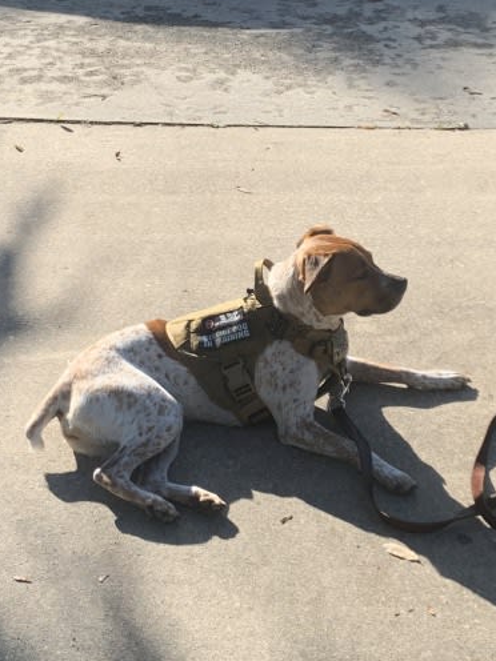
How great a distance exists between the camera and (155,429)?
122 inches

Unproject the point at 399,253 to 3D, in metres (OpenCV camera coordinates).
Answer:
(0.46, -0.23, 4.16)

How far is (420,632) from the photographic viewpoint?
2.71 meters

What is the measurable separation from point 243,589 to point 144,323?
3.08 ft

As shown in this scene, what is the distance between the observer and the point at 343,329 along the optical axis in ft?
10.6

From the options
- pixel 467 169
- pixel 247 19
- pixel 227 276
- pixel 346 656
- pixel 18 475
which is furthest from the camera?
pixel 247 19

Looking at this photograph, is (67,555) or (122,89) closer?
(67,555)

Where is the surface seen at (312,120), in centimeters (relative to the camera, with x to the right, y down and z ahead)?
(24, -80, 514)

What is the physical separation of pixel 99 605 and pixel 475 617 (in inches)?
29.6

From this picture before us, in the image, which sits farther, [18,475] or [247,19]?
[247,19]

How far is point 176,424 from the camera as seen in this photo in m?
3.14

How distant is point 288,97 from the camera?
210 inches

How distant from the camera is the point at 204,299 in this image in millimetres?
3874

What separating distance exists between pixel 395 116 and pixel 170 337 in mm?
2245

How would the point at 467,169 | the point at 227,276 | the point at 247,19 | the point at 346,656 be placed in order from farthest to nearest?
the point at 247,19, the point at 467,169, the point at 227,276, the point at 346,656

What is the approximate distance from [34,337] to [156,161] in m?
1.23

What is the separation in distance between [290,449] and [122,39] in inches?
124

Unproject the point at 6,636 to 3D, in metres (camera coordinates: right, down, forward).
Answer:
(-0.47, 0.59, 2.70)

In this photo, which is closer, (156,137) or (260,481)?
(260,481)

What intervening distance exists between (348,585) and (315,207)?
1841 millimetres

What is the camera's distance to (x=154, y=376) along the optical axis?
323 cm

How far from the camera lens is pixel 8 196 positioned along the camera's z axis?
14.9ft

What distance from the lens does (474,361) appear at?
11.9 ft
